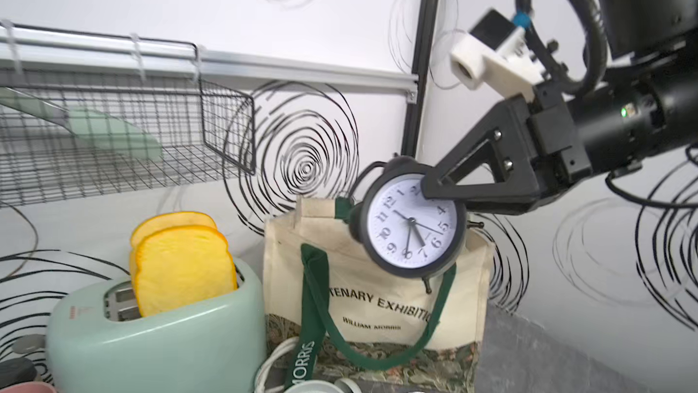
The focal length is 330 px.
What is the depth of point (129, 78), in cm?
41.2
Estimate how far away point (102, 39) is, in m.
0.37
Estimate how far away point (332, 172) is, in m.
0.74
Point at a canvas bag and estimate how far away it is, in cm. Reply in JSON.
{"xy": [377, 315], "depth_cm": 42.6}
